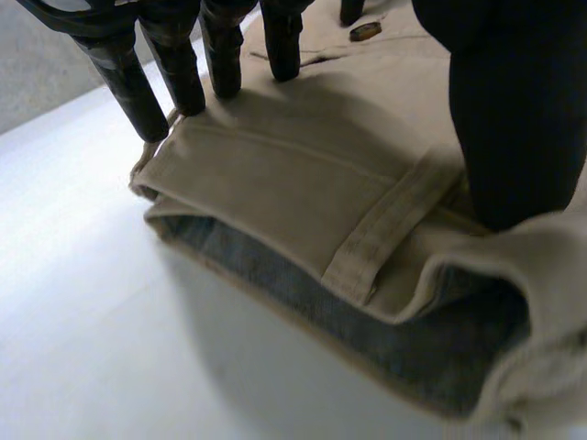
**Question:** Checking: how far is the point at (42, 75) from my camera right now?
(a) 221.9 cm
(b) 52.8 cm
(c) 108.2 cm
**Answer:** b

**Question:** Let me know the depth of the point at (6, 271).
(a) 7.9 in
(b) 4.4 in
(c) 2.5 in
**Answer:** a

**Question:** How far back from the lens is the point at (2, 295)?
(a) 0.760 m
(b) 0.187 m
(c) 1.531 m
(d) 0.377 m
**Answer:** b

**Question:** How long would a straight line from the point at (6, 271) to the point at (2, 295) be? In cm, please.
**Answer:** 1.9 cm

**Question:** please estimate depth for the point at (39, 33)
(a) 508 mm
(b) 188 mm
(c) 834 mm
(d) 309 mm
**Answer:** a

